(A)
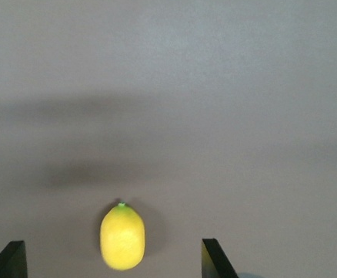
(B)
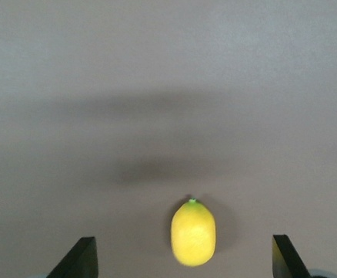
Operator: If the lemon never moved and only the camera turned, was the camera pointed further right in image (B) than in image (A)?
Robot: No
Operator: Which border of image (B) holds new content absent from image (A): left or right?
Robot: Left
